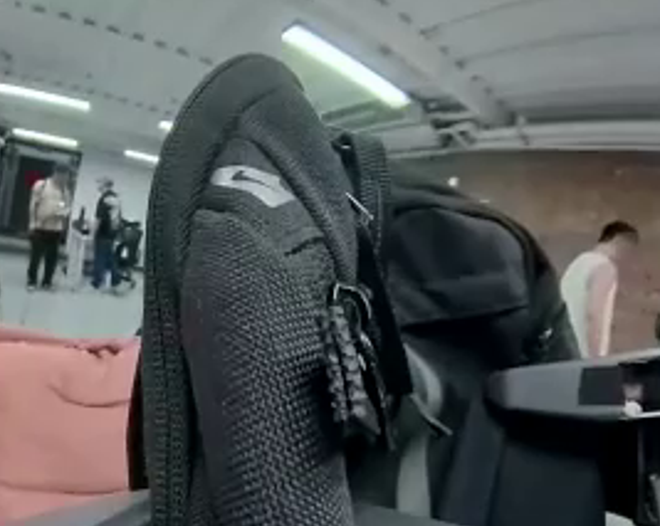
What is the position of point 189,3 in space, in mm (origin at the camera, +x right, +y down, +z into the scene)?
(-996, -2153, 2624)

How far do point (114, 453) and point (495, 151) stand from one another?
4.223m

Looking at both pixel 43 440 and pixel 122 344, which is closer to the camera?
pixel 43 440

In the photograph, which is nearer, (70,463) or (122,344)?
(70,463)

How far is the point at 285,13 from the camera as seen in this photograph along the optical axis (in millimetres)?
2744

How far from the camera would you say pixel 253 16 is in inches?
109.96

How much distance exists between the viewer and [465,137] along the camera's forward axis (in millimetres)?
3729

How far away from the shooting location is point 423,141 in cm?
423.2

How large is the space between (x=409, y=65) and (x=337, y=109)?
1.241 metres

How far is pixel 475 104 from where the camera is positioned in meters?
3.412

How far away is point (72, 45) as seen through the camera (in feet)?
10.357

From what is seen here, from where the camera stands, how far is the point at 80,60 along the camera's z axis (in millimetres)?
3473

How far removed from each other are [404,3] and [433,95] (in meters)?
1.311

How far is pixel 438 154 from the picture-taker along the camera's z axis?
14.316ft

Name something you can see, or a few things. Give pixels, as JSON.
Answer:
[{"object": "mesh shoulder strap", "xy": [248, 344]}]

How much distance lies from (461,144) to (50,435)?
4191 mm

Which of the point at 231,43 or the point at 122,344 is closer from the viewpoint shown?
the point at 122,344

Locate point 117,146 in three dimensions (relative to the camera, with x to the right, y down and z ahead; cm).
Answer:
(-330.5, -199.6, 531.7)
